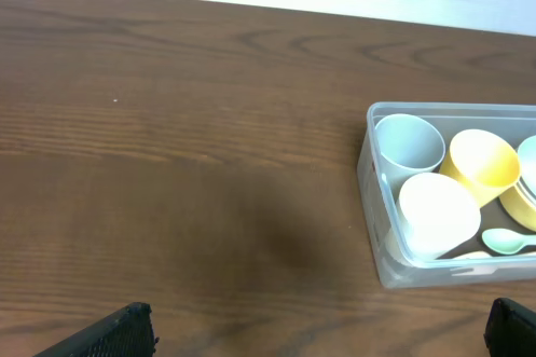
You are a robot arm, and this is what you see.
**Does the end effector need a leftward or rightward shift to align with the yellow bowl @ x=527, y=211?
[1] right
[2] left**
[1]

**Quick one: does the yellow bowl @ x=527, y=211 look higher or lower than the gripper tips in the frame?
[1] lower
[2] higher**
[2]

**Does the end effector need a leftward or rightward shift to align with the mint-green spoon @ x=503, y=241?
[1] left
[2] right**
[2]

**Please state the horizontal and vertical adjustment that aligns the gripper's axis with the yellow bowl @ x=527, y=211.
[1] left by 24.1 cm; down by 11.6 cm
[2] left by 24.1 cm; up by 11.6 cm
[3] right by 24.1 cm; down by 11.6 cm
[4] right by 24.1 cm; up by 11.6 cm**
[3]

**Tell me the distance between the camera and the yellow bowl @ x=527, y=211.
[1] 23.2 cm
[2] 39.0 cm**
[2]

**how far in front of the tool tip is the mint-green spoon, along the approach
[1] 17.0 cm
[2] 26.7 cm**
[2]

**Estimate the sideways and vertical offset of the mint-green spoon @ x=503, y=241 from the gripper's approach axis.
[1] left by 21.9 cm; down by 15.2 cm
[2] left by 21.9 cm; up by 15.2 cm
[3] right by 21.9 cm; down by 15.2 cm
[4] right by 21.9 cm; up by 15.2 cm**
[3]

